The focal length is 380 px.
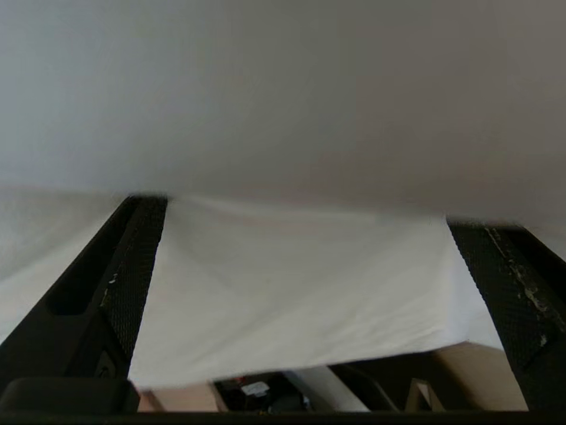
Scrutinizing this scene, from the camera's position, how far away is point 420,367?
2.439ft

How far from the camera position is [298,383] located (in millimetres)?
719

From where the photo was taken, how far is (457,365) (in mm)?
794

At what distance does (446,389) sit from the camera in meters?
0.763

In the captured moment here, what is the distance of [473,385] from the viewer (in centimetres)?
78.3

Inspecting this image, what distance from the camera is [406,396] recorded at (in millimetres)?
688

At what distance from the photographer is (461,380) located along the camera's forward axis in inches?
31.41
